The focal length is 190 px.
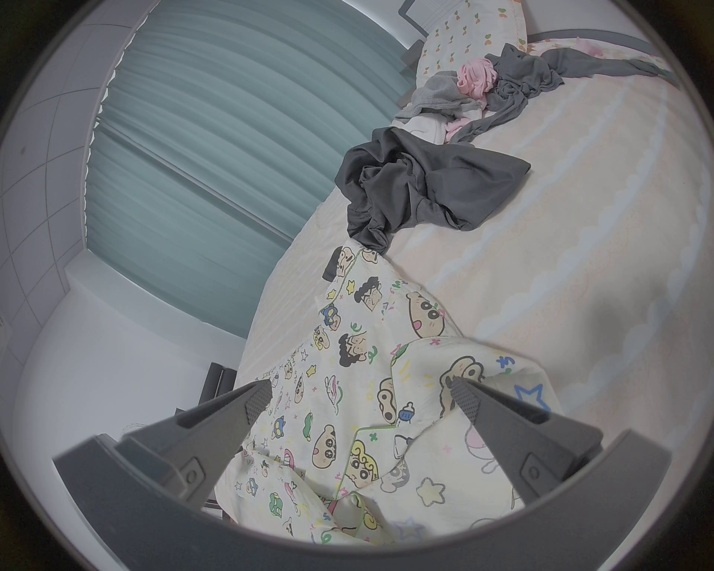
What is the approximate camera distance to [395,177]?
23.9 centimetres

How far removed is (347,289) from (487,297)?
0.20m

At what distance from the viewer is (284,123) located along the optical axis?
99.5cm

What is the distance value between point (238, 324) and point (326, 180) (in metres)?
1.96

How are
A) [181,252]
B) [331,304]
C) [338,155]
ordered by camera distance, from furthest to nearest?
[181,252] > [338,155] > [331,304]

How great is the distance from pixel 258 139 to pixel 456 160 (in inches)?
56.44

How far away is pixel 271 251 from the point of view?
1.58 metres

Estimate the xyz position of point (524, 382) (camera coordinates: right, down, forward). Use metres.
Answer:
(0.109, 0.063, 0.092)

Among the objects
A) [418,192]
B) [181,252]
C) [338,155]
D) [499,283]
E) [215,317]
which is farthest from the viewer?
[215,317]

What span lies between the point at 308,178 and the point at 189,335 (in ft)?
7.35

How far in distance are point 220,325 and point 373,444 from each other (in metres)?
2.65

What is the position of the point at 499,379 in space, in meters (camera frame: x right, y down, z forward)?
(0.098, 0.063, 0.104)

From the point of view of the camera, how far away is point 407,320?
172mm

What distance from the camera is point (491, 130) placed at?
0.22 metres

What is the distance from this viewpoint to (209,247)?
1.47 meters

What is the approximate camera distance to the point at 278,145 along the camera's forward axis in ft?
3.55

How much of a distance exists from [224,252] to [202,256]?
260mm

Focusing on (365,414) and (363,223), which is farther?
(363,223)

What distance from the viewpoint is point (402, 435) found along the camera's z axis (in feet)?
0.42

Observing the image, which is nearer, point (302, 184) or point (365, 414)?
point (365, 414)

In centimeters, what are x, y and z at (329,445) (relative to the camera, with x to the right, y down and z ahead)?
(-3.1, 18.6, 18.5)

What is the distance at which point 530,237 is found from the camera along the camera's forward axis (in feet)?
0.43

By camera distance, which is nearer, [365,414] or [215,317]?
[365,414]
